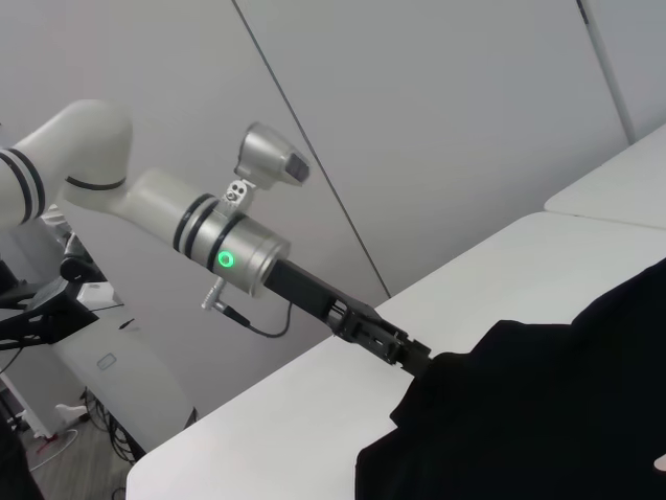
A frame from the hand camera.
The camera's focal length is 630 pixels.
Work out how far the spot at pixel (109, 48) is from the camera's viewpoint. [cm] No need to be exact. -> ~80 cm
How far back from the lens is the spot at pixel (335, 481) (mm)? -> ~508 mm
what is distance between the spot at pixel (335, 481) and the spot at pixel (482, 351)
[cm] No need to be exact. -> ~17 cm
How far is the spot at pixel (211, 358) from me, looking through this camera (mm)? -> ~965 mm
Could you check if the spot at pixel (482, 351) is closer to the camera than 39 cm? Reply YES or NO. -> NO
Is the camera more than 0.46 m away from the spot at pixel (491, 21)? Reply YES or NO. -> YES
